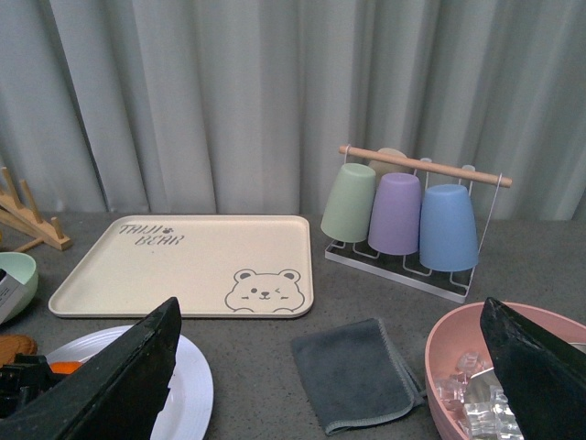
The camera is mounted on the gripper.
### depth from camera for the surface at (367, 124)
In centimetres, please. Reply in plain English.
71.8 cm.

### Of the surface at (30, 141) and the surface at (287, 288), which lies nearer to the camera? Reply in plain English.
I'd say the surface at (287, 288).

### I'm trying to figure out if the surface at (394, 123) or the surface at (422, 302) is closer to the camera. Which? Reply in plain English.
Looks like the surface at (422, 302).

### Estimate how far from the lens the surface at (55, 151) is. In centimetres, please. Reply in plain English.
70.2 cm or so.

